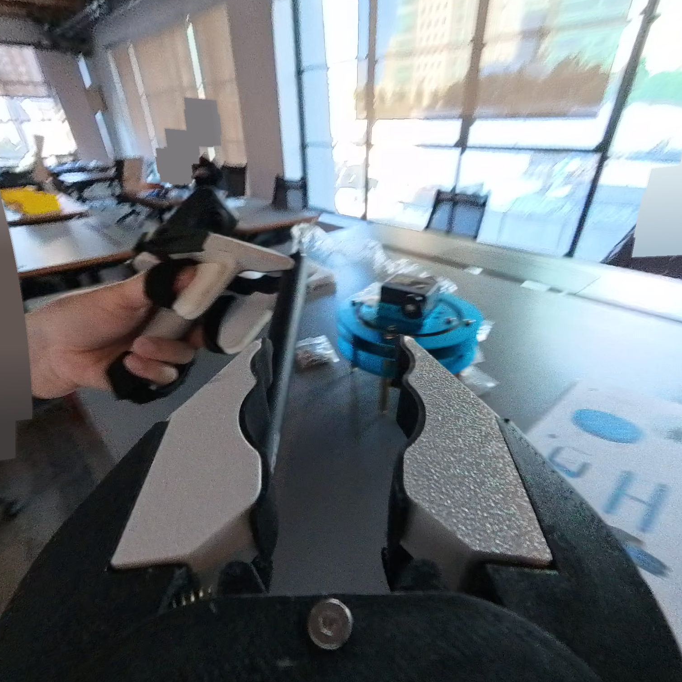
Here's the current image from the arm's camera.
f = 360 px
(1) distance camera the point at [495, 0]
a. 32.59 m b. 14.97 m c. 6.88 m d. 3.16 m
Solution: d
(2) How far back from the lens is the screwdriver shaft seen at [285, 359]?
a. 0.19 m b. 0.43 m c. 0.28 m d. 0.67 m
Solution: a
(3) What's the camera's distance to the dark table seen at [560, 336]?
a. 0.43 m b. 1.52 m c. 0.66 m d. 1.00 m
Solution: a
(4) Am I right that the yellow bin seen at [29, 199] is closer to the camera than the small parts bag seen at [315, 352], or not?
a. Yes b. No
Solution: b
